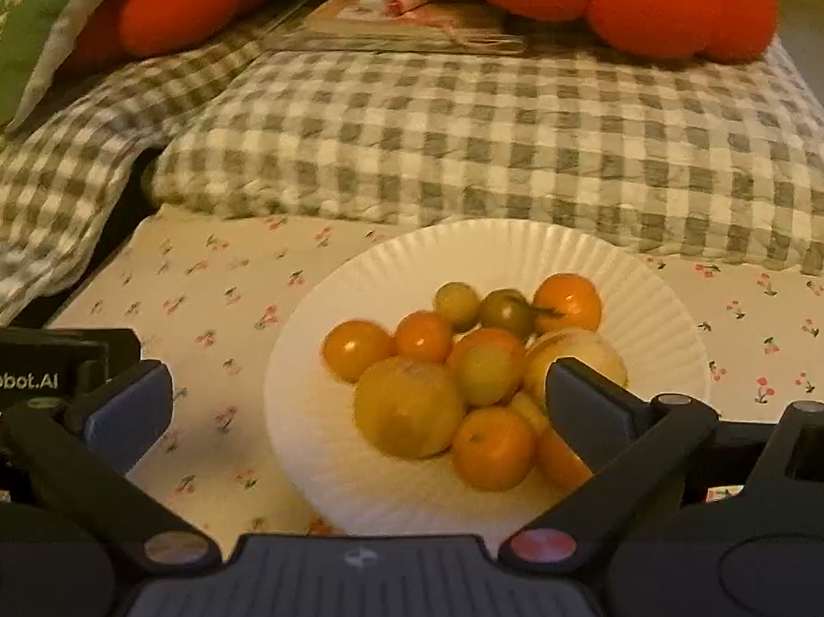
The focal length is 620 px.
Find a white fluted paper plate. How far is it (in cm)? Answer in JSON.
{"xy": [370, 493], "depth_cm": 25.1}
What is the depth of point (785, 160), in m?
0.348
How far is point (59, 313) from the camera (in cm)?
41.1
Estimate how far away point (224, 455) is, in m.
0.308
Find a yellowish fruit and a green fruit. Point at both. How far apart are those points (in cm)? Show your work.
Yellowish fruit: pixel (407, 402), depth: about 25.8 cm
Green fruit: pixel (505, 308), depth: about 30.9 cm
Gap across the image: about 6.3 cm
Depth gap = 30.9 - 25.8 = 5.1 cm
Straight-line distance = sqrt(gap across the image^2 + depth gap^2) = sqrt(6.3^2 + 5.1^2) = 8.1 cm
